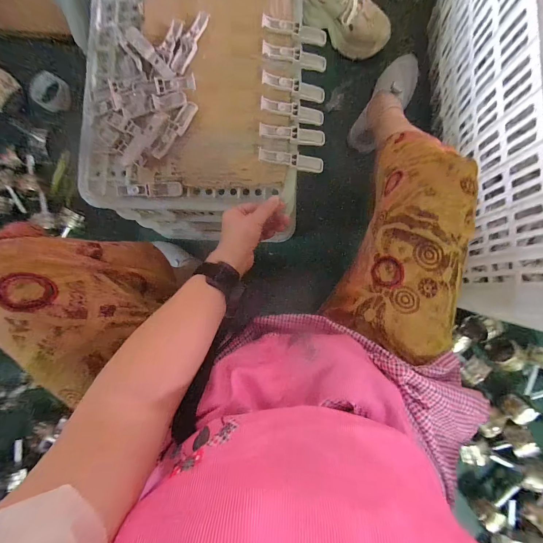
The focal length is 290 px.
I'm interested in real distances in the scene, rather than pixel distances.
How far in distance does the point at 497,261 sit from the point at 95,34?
2.467 feet

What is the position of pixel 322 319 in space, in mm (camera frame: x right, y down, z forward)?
(69, 64, 390)

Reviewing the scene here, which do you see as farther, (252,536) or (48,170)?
(48,170)

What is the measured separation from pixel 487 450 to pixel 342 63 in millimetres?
962

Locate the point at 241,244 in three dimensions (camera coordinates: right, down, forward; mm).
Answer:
(-40, -36, 384)

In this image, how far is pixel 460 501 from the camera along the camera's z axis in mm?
664

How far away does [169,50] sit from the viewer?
438 mm

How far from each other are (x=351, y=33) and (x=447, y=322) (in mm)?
710

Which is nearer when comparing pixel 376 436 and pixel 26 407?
pixel 376 436

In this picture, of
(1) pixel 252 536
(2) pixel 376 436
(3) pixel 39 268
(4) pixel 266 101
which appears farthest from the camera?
(4) pixel 266 101

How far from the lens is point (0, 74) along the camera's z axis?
2.495ft

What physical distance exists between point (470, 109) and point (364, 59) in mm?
327

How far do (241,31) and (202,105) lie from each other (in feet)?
0.44

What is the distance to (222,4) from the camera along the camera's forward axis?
0.45 m

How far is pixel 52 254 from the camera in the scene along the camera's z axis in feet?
1.08

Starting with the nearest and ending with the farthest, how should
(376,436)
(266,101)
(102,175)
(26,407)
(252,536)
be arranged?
1. (252,536)
2. (376,436)
3. (266,101)
4. (102,175)
5. (26,407)

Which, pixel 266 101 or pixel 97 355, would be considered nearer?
pixel 97 355

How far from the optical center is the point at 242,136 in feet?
1.50

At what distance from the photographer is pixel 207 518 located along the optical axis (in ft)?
0.56

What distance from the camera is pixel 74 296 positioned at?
31.0 centimetres

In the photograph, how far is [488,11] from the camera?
0.46 m

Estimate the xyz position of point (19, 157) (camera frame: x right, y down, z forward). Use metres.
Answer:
(-0.640, -0.288, 0.733)

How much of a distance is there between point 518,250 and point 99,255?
580mm
